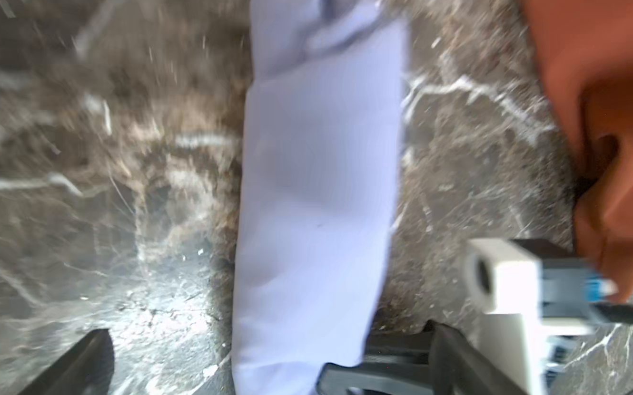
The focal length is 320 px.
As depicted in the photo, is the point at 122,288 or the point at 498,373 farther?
the point at 122,288

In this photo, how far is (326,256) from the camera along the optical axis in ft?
0.477

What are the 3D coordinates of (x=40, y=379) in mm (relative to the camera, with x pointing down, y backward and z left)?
(39, -69, 64)

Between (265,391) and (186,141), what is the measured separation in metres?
0.127

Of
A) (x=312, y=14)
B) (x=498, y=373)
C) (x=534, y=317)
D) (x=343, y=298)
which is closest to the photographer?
(x=498, y=373)

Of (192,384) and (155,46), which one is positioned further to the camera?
(192,384)

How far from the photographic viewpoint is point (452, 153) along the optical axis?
0.859 ft

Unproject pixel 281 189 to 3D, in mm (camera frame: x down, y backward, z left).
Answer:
(-4, -138, 16)

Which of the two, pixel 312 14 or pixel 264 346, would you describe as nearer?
pixel 312 14

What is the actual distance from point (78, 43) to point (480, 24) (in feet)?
0.873

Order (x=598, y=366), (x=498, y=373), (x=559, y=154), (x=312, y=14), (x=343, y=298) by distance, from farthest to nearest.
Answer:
(x=598, y=366) > (x=559, y=154) > (x=343, y=298) > (x=312, y=14) > (x=498, y=373)

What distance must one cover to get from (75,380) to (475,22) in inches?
11.61

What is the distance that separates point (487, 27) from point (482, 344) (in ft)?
0.688

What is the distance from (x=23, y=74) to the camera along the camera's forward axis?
0.115 meters

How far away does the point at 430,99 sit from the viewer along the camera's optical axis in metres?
0.238

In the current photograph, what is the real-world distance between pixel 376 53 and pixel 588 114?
0.290 metres

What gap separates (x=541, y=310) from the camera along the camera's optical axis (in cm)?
18.6

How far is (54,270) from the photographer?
138 millimetres

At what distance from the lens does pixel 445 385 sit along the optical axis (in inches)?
3.89

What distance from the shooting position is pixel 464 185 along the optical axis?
0.277m

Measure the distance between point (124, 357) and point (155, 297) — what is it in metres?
0.033

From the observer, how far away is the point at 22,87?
11.6 centimetres

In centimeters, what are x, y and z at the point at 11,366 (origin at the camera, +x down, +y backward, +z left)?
(7.4, -13.8, 14.3)
